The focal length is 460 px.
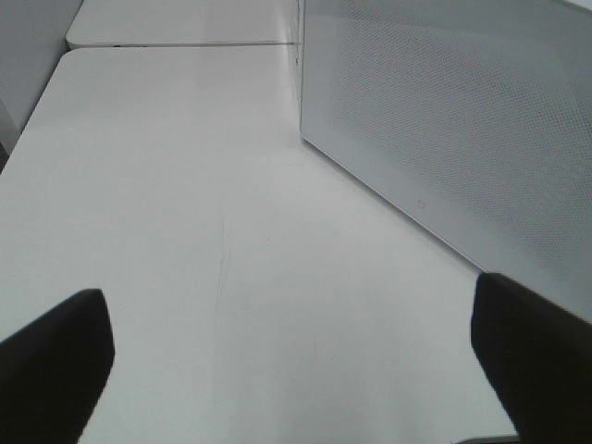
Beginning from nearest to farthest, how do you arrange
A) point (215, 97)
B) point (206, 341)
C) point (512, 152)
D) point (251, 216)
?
point (512, 152) → point (206, 341) → point (251, 216) → point (215, 97)

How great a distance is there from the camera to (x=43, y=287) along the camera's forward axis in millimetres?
419

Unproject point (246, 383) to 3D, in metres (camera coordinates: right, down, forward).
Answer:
(-0.037, 0.142, 0.359)

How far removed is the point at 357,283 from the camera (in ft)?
1.376

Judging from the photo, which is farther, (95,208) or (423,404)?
(95,208)

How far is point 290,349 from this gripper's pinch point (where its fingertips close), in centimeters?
27.2

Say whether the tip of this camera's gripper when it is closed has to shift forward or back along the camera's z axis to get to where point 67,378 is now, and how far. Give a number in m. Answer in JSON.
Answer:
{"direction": "back", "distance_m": 0.021}

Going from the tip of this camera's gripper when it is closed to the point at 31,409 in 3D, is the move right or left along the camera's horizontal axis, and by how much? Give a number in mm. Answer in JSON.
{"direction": "left", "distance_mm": 50}

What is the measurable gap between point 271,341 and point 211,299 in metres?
0.068

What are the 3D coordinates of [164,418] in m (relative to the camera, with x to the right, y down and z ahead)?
(-0.097, 0.161, 0.342)

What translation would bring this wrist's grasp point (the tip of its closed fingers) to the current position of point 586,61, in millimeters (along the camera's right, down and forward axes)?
(171, -114, 148)

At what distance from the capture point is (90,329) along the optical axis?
0.109 meters

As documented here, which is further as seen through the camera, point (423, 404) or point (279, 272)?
point (279, 272)

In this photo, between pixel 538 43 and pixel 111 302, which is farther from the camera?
pixel 111 302

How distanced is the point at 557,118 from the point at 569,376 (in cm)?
26.0

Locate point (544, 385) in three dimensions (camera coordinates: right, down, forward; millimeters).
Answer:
(50, 37, 93)

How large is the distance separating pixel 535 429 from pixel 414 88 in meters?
0.319

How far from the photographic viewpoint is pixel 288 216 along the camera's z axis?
47.3 centimetres

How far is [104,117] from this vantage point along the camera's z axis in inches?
23.14

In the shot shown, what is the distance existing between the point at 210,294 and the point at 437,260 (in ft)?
0.704

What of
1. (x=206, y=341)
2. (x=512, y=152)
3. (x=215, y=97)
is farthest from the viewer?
(x=215, y=97)

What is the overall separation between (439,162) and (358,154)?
0.338 ft

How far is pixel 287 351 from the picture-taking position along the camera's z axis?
376 millimetres

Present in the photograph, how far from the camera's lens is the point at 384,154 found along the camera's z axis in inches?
17.66

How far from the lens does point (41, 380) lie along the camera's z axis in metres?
0.090

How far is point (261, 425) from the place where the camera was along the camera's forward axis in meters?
0.338

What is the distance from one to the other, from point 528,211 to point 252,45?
0.492 m
